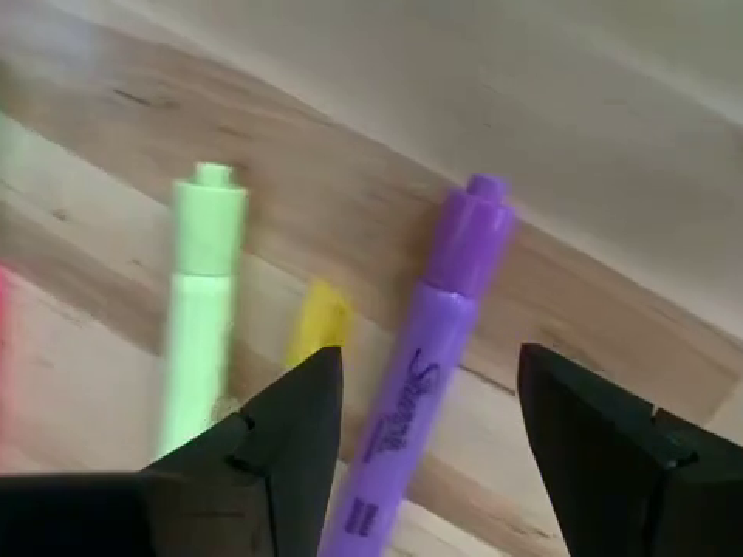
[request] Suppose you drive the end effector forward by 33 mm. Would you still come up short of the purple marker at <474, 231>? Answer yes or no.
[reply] no
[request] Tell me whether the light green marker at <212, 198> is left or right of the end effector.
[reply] left
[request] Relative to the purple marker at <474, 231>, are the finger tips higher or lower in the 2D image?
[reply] lower
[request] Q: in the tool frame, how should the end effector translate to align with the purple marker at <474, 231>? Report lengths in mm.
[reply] right: 10, then up: 24
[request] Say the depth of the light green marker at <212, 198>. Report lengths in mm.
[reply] 132
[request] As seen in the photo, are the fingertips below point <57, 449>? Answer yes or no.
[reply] no
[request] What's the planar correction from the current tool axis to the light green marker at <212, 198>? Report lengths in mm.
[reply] left: 57, then up: 30
